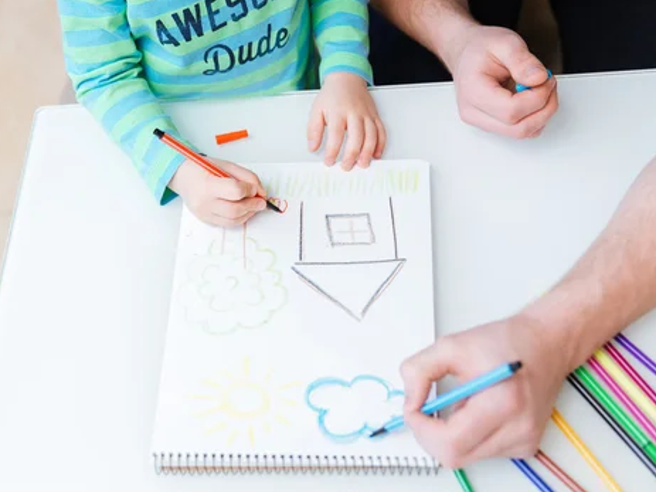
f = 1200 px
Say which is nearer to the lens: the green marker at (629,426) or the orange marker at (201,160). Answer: The green marker sits closer.
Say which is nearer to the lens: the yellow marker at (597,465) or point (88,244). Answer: The yellow marker at (597,465) sits closer.
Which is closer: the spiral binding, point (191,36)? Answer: Closer: the spiral binding
